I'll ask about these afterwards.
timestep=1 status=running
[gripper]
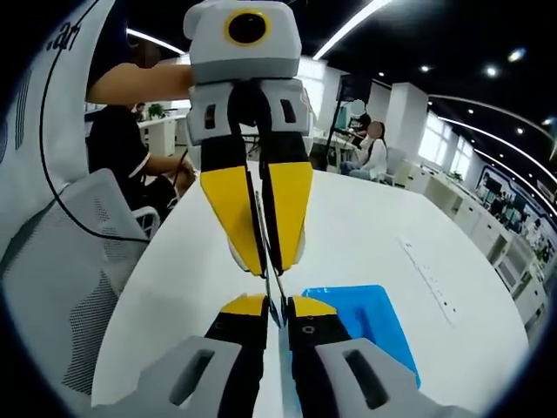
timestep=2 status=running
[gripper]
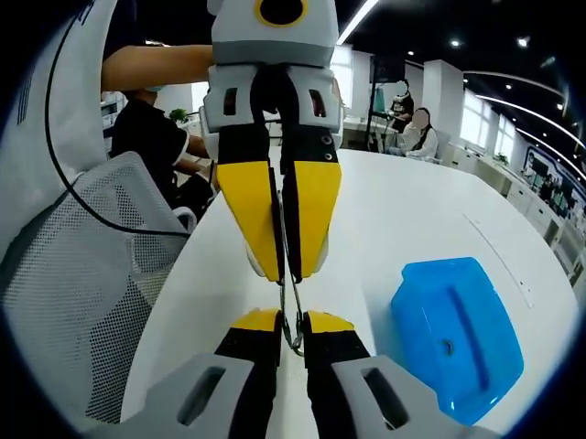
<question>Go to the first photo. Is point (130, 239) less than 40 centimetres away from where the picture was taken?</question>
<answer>Yes.</answer>
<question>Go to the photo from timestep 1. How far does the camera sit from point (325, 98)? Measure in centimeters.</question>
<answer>363.5</answer>
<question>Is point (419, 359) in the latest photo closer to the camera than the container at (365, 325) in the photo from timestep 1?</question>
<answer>Yes.</answer>
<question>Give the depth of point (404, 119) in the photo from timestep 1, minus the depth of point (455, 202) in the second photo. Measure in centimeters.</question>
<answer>258.8</answer>
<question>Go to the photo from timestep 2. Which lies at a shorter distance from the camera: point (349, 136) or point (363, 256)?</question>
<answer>point (363, 256)</answer>
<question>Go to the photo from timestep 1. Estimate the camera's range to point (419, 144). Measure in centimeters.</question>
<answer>324.1</answer>
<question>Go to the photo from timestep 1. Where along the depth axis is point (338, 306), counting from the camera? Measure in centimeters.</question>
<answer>22.3</answer>
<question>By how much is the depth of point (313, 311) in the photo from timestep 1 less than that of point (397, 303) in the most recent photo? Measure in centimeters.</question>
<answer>7.5</answer>
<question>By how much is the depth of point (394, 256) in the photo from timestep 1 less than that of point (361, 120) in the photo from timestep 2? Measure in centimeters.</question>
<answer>176.8</answer>
